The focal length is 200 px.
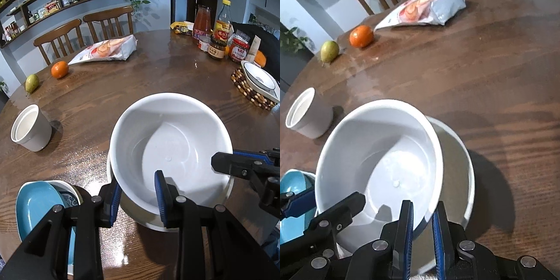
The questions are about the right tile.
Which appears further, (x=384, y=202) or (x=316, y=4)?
(x=316, y=4)

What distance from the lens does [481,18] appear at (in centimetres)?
31.7

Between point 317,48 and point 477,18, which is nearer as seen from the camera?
point 477,18

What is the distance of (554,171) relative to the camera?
15.4 cm

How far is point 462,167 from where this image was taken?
0.156 metres

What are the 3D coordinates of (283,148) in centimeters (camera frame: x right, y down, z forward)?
(-33.4, 1.5, 40.9)

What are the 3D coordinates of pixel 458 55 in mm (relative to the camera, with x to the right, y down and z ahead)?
(58, -129, 284)

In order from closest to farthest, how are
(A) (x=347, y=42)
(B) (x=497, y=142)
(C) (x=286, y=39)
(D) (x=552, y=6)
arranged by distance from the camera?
(B) (x=497, y=142), (D) (x=552, y=6), (A) (x=347, y=42), (C) (x=286, y=39)

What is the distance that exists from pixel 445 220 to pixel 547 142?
14.2 cm

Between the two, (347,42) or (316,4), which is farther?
(316,4)

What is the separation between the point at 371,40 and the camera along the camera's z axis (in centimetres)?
44.3

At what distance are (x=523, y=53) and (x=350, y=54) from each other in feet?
1.385

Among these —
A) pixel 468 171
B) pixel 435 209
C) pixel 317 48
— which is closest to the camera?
pixel 435 209

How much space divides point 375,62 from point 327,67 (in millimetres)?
231

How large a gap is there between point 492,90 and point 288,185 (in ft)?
1.158

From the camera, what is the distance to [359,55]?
44.4 centimetres

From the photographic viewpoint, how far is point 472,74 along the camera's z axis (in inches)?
10.00

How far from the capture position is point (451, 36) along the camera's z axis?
319 mm

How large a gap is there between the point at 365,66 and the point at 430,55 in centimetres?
15.4

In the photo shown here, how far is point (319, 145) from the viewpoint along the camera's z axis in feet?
1.085

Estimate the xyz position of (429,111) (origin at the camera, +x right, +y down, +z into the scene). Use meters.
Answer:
(0.011, -0.036, 0.254)

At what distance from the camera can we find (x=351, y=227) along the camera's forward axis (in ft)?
0.512

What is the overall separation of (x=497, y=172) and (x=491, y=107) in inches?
3.07
